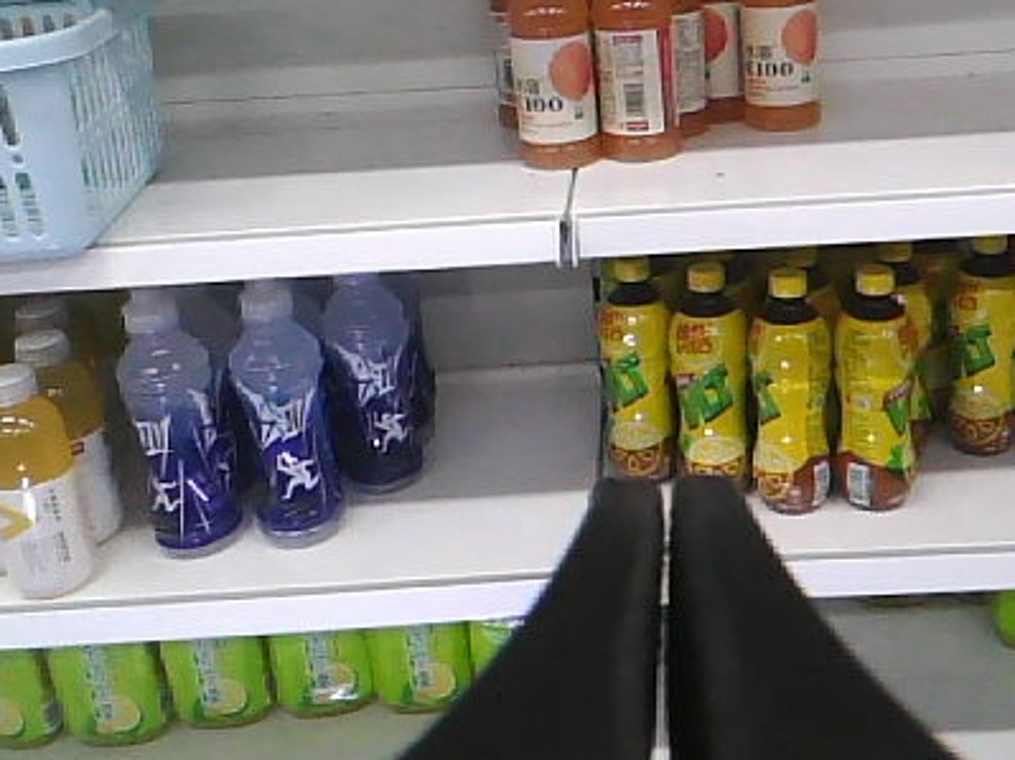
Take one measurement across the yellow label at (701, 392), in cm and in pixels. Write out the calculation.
True span ~ 5.5 cm
Edges: (677, 392), (744, 392)
Span in pixels = 744 - 677 = 67 px
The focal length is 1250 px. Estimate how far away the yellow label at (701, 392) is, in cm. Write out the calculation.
Distance from the camera = focal length * true span / span in pixels = 1250 * 5.5 / 67 = 102.6 cm
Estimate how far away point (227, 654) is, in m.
1.184
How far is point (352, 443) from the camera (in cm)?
110.8
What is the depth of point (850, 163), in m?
0.959
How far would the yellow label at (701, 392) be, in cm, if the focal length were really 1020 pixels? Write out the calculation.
Distance from the camera = focal length * true span / span in pixels = 1020 * 5.5 / 67 = 83.7 cm
